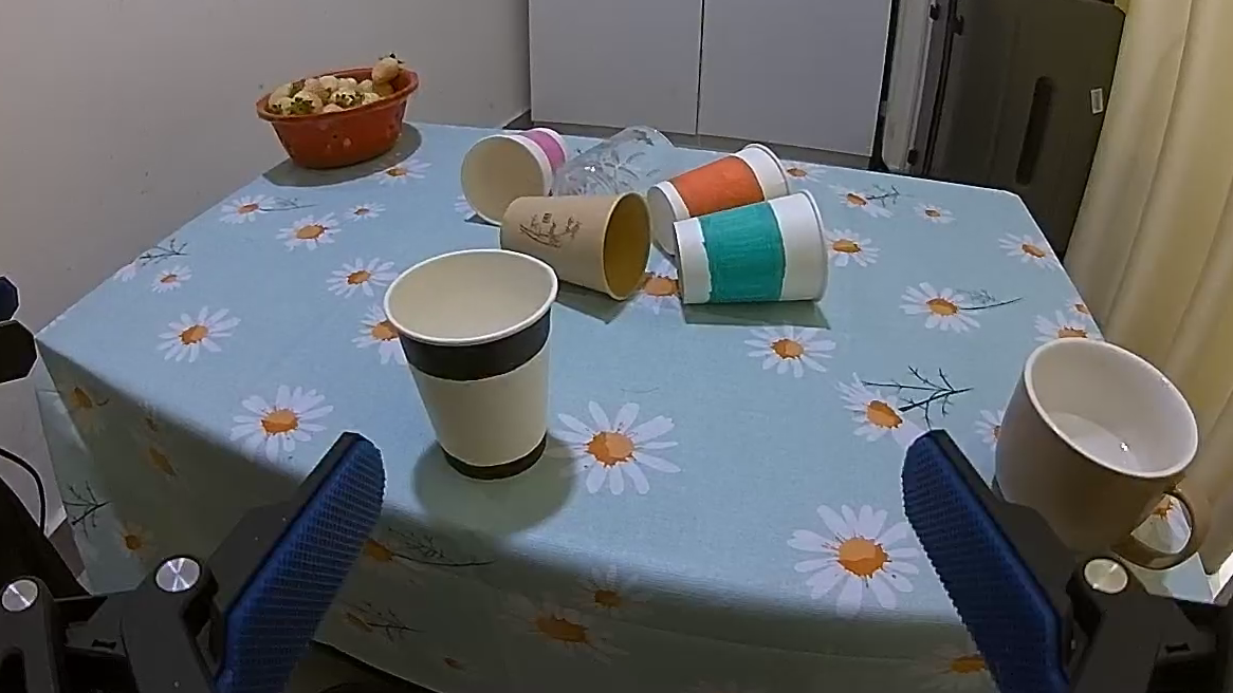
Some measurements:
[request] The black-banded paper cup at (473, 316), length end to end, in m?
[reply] 0.106 m
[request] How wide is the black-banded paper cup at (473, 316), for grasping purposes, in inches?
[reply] 2.4 in
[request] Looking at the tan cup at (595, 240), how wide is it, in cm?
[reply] 5.7 cm
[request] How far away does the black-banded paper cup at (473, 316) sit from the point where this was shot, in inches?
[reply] 11.3 in
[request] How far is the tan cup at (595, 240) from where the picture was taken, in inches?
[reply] 15.8 in
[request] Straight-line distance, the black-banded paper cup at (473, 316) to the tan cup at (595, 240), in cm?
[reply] 13.0 cm
